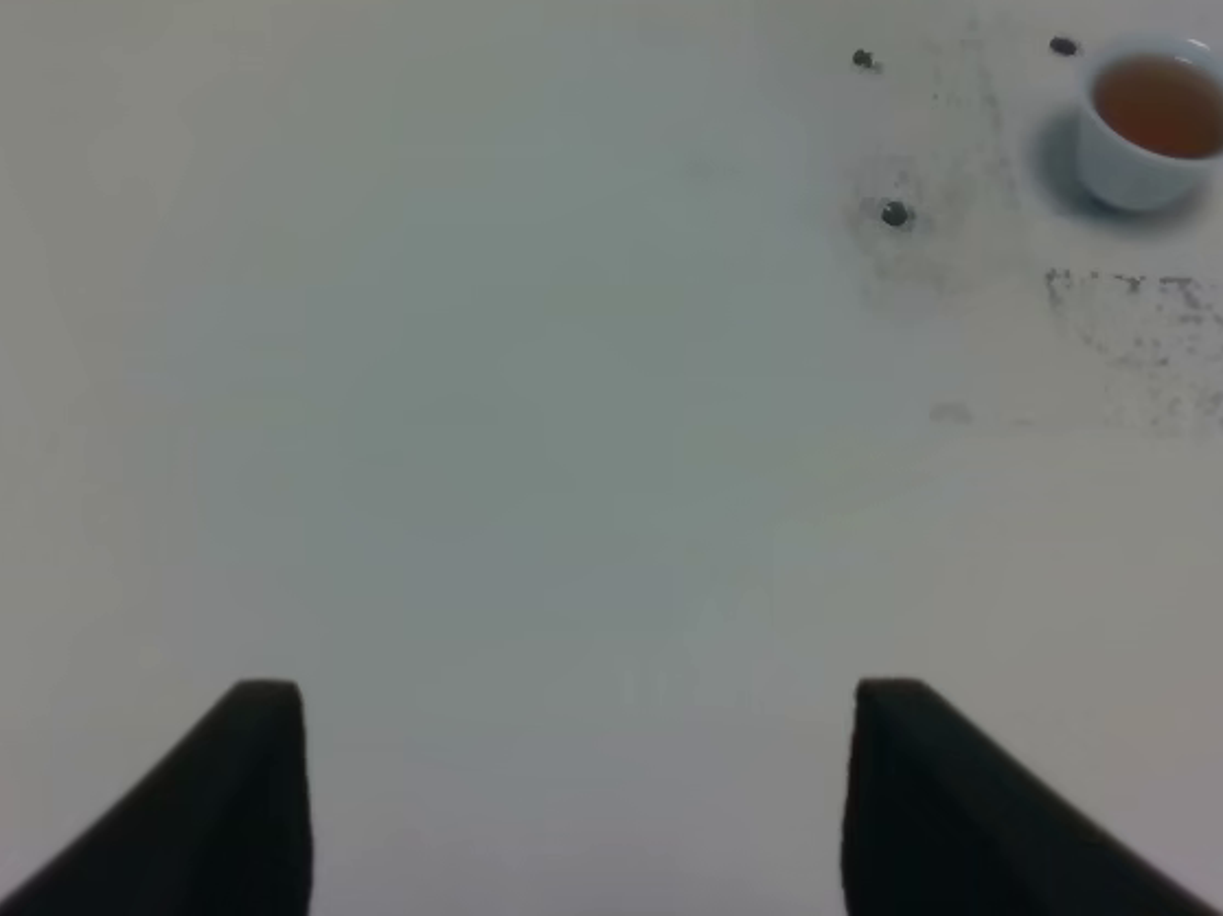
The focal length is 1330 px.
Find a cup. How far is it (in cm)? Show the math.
Location: (1129, 176)
Edge pixels: (1160, 38), (1160, 207)
Apparent size = 207 - 38 = 169 px
Physical size ≈ 5.6 cm
Distance from the camera = focal length · physical size / apparent size = 1330 · 5.6 / 169 = 44.1 cm
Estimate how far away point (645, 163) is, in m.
0.463
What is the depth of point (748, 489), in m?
0.394
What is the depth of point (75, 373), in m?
0.405
